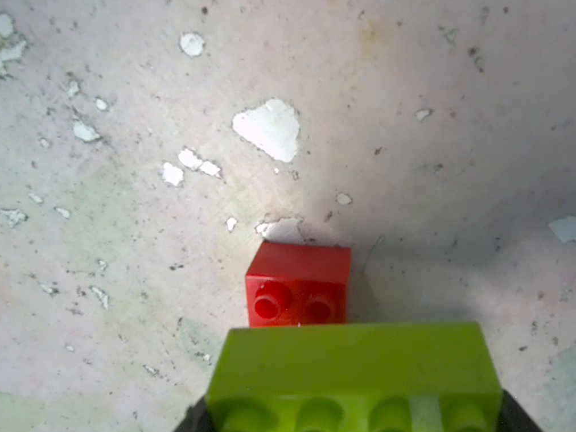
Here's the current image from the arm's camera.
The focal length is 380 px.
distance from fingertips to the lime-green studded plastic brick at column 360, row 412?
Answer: 0.014 m
